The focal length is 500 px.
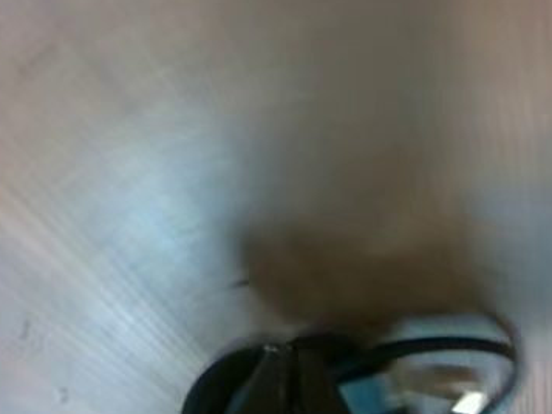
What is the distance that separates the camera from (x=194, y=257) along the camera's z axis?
0.171 m

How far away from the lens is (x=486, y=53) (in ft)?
0.348

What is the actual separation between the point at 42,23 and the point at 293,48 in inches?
2.18

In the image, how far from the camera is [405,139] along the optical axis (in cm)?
12.6

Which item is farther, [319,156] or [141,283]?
[141,283]

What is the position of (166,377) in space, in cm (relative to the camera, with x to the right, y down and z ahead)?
(-5.3, 8.2, 24.7)

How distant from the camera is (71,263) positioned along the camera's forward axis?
180mm

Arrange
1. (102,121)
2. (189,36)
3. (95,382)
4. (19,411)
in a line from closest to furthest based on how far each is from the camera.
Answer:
(189,36), (102,121), (95,382), (19,411)

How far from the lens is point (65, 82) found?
0.402 feet

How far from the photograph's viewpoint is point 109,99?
0.125 metres

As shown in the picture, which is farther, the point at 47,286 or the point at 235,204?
the point at 47,286

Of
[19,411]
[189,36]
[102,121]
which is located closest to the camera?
[189,36]

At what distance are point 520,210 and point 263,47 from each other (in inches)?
3.44

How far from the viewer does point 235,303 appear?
191 mm

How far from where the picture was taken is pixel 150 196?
150mm

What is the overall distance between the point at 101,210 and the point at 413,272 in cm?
10.3

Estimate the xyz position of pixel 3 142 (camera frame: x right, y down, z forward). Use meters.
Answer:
(-0.074, -0.018, 0.140)

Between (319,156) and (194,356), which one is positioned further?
(194,356)

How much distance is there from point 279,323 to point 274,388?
12.6 cm

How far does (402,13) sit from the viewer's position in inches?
3.99

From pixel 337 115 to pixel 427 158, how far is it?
27mm

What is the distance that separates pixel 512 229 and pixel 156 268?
117mm

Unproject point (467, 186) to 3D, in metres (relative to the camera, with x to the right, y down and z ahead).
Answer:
(0.053, -0.006, 0.136)
